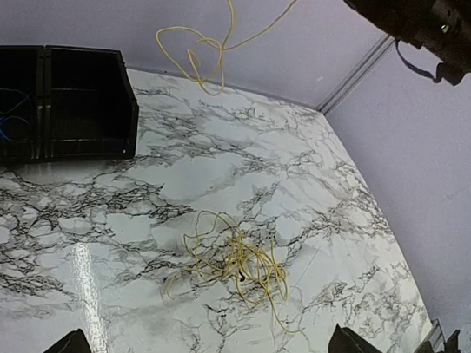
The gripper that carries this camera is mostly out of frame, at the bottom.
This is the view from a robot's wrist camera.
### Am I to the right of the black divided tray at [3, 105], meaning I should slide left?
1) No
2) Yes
2

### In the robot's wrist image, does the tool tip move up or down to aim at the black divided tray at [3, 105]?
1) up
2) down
1

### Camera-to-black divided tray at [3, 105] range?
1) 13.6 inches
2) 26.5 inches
1

